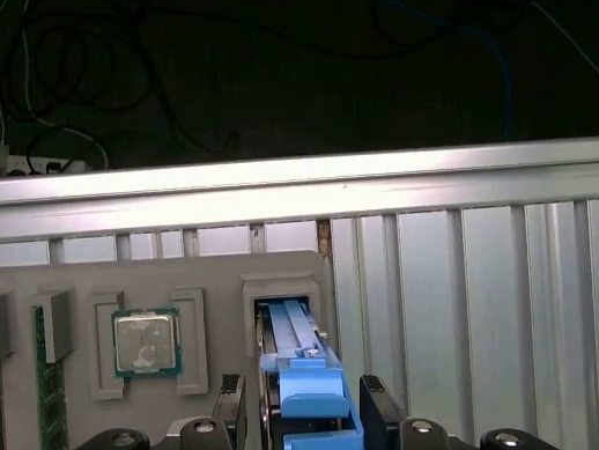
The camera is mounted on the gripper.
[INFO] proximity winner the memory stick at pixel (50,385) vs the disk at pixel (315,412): disk
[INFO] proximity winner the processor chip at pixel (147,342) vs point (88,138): processor chip at pixel (147,342)
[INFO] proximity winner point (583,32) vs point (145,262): point (145,262)
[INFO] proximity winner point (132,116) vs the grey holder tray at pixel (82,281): grey holder tray at pixel (82,281)
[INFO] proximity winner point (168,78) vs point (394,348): point (394,348)
